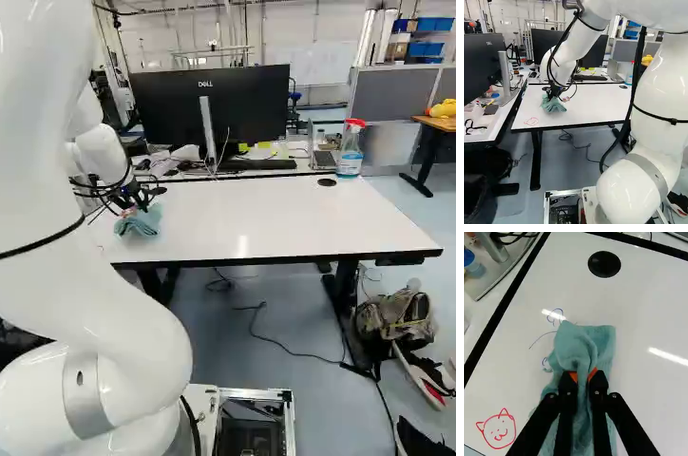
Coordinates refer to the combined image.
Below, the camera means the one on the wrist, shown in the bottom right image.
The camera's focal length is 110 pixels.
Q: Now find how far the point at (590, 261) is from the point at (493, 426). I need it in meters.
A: 0.449 m
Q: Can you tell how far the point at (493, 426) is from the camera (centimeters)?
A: 21.8 cm
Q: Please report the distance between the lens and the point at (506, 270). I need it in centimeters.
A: 36.9 cm
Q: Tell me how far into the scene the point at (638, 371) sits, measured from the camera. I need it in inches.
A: 9.0 in
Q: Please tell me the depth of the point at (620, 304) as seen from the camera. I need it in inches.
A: 10.7 in
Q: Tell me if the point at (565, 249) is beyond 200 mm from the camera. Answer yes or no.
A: Yes
